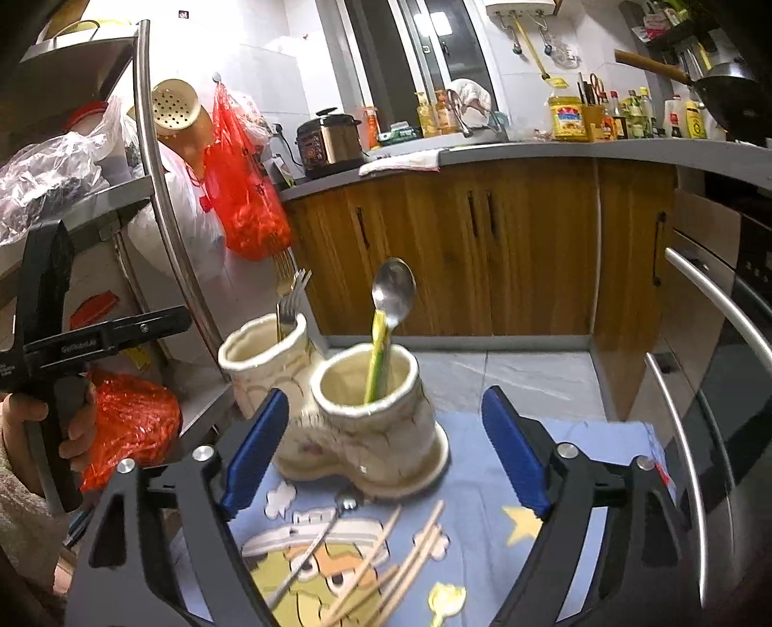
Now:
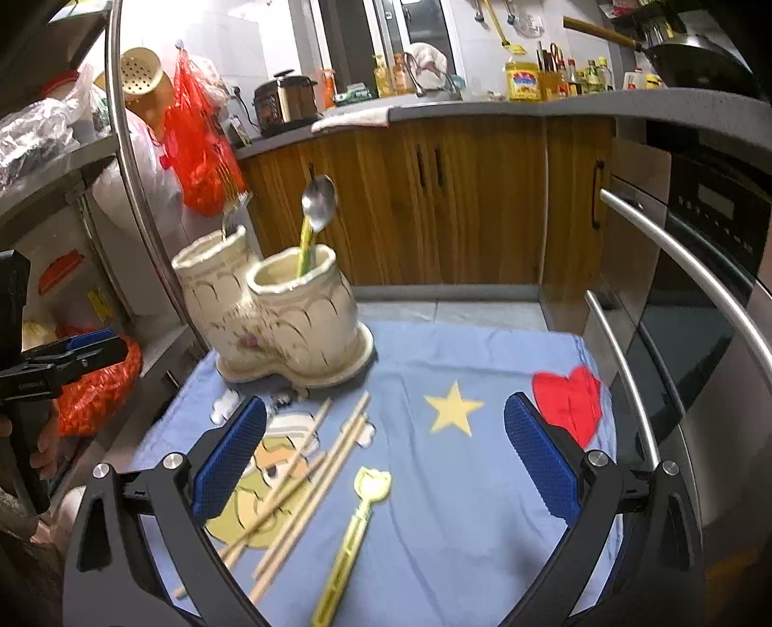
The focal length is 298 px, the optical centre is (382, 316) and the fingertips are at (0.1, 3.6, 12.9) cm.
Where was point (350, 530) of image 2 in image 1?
out of view
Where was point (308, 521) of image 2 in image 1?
out of view
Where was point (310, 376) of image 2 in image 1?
[381, 485]
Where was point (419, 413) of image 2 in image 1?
[496, 524]
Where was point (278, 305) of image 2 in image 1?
[353, 427]
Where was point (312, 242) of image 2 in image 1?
[386, 340]
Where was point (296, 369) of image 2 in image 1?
[365, 477]
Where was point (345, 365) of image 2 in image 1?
[420, 475]
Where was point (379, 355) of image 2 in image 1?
[453, 458]
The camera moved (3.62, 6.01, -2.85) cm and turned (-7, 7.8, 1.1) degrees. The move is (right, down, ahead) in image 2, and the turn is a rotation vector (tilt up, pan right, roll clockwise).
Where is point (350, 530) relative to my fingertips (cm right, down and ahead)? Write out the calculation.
Same point in image 1: out of view, so can't triangulate
Estimated depth ~ 16.1 cm
Right of the camera ~ -2.2 cm
Down from the camera ~ 14.4 cm
Offset = (right, down, depth) - fingertips = (-2.2, 14.4, 16.1) - (0.1, 3.6, 12.9) = (-2.3, 10.8, 3.2) cm
Between the fingers? no
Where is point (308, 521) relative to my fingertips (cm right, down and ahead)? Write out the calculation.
Same point in image 1: out of view, so can't triangulate
Estimated depth ~ 17.3 cm
Right of the camera ~ -5.4 cm
Down from the camera ~ 14.8 cm
Offset = (right, down, depth) - fingertips = (-5.4, 14.8, 17.3) - (0.1, 3.6, 12.9) = (-5.5, 11.2, 4.4) cm
Between the fingers? no
